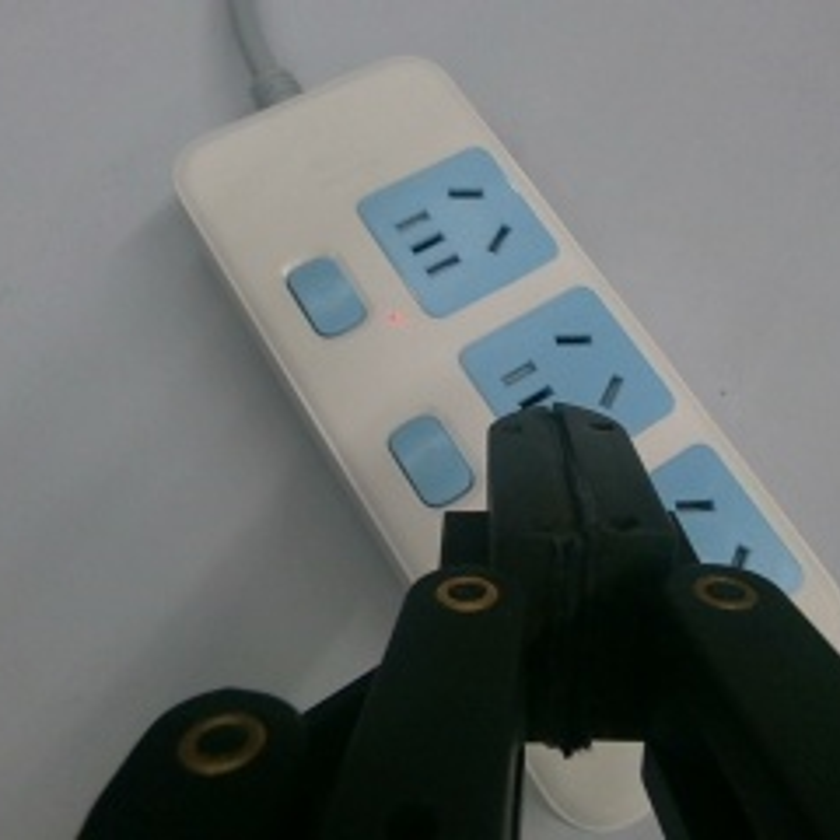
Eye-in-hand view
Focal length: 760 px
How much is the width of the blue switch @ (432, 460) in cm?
1.2 cm

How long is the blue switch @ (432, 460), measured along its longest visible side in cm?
1.8 cm

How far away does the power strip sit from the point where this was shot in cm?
15.9 cm

